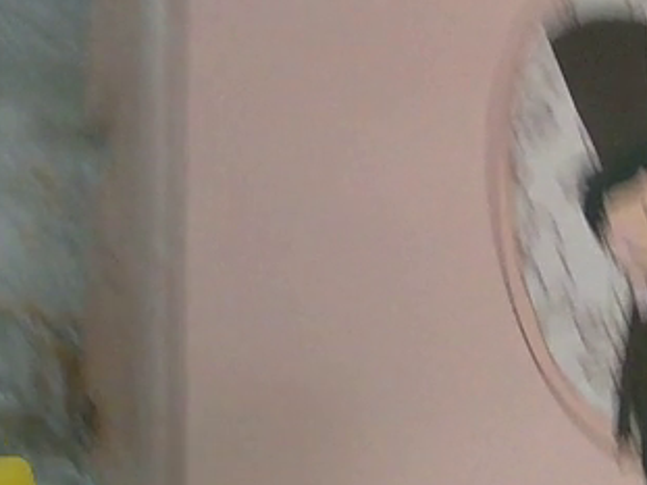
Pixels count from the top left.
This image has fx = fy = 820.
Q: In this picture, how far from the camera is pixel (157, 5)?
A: It's roughly 125 millimetres from the lens.
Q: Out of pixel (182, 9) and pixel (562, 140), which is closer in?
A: Pixel (182, 9) is closest.
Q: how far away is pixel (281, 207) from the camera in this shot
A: Somewhere near 129 millimetres.
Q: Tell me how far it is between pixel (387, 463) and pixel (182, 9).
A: Straight line: 79 millimetres.
